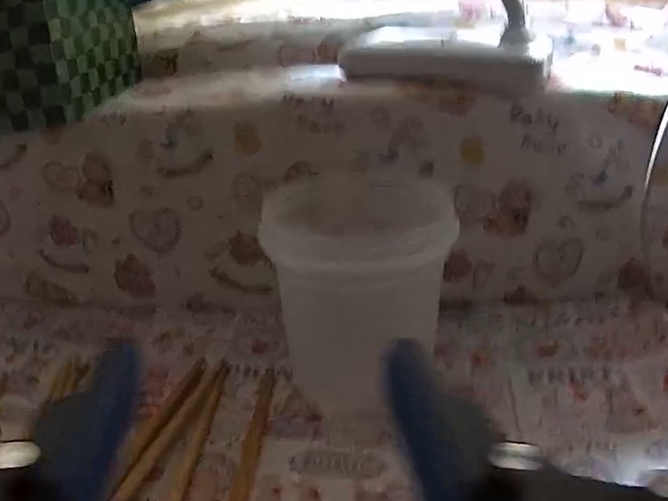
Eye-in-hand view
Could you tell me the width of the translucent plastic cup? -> It measures about 74 millimetres.
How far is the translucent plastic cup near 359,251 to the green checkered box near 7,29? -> I'd say 239 millimetres.
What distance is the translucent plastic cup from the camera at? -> Estimated at 222 millimetres.
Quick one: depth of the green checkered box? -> Its depth is about 290 millimetres.
